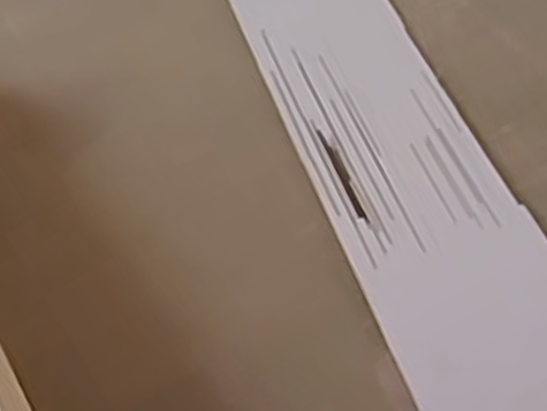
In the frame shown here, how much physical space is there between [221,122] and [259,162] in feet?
0.26

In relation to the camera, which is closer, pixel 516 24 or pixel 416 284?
pixel 416 284

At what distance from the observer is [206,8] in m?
1.20

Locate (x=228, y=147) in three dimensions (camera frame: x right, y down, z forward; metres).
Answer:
(-0.051, -0.067, 1.033)

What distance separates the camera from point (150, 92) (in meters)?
1.07

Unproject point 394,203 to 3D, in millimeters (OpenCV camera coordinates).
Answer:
(136, -3, 967)

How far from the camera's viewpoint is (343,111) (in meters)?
1.07

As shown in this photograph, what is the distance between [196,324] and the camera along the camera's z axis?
0.87 meters

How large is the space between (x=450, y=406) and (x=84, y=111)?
54.4cm

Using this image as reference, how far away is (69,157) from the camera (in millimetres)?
996

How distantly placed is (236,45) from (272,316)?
0.43m

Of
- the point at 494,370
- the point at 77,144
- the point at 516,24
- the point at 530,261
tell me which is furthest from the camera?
the point at 516,24

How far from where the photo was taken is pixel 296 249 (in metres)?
0.93

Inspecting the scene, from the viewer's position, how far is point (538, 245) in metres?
0.91

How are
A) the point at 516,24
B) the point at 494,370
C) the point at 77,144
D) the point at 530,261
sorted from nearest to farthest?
the point at 494,370
the point at 530,261
the point at 77,144
the point at 516,24

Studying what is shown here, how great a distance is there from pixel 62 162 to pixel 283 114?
26.4 cm

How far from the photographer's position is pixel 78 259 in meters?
0.92

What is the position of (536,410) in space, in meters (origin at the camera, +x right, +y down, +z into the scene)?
(0.244, 0.191, 0.779)

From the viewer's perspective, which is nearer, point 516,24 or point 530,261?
point 530,261

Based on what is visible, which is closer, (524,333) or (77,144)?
(524,333)

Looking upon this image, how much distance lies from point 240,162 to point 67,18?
0.33 metres

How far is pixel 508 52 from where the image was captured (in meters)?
1.12
